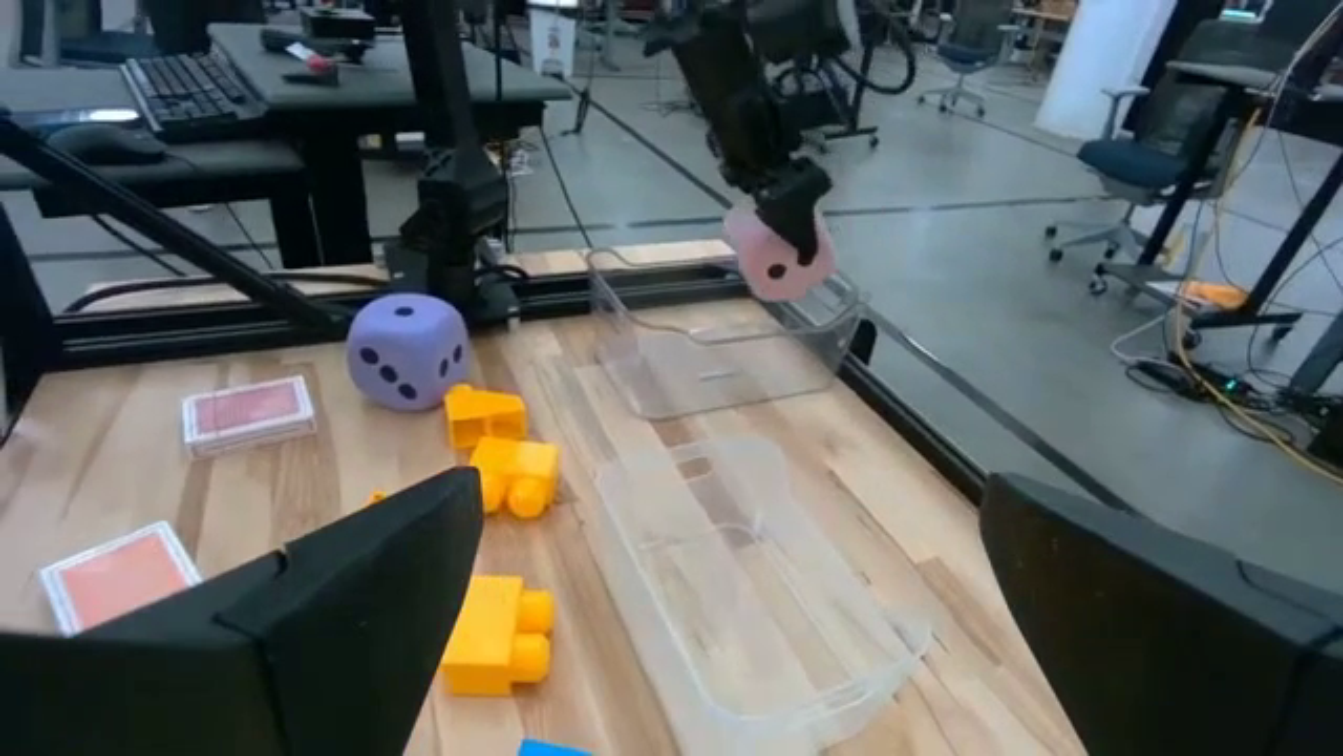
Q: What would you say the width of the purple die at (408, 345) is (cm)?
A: 9.9 centimetres, roughly.
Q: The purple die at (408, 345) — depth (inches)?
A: Roughly 22.7 inches from the viewpoint.
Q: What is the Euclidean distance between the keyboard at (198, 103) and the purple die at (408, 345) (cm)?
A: I get 75.7 centimetres.
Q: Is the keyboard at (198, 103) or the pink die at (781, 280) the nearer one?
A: Closer: the pink die
